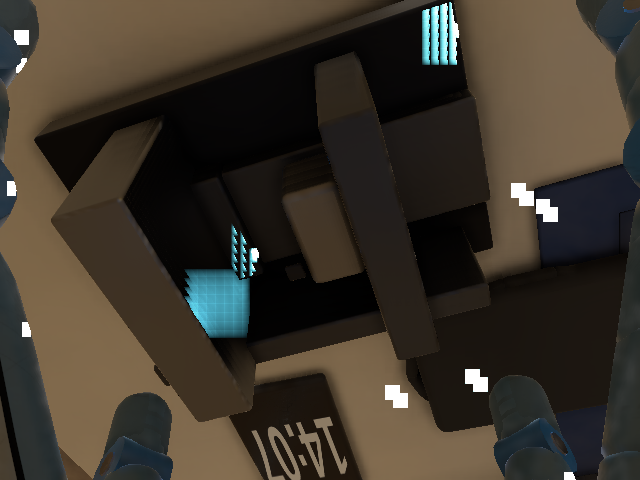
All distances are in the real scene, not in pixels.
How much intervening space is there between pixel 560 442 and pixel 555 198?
0.584ft

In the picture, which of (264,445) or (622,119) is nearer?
(622,119)

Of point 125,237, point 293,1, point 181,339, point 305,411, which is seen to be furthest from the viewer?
point 305,411

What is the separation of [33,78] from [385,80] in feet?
0.55

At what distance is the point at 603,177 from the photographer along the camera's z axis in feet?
0.94

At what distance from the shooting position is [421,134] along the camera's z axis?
23.8 cm

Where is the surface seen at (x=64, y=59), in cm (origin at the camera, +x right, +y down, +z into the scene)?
(-12.0, -8.5, 24.7)

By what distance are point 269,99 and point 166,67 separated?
0.180 ft

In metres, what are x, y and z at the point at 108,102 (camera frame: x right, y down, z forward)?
(-0.103, -0.067, 0.257)

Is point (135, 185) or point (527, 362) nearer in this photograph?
point (135, 185)

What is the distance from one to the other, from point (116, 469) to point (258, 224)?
0.14 metres

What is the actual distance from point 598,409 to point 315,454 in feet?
0.73

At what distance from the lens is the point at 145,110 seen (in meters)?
0.24

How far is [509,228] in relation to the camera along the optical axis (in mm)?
310

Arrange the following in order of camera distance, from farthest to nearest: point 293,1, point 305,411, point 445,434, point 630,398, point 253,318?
point 445,434 → point 305,411 → point 253,318 → point 293,1 → point 630,398

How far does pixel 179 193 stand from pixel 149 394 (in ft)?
0.30

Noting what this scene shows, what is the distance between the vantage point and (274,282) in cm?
29.1

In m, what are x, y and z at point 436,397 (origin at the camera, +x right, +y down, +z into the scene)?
(0.081, 0.110, 0.368)

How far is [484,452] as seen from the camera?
1.438 feet

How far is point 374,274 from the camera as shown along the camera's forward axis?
8.23 inches

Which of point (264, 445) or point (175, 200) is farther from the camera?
point (264, 445)

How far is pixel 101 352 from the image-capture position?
1.174 feet

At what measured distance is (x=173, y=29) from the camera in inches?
9.50
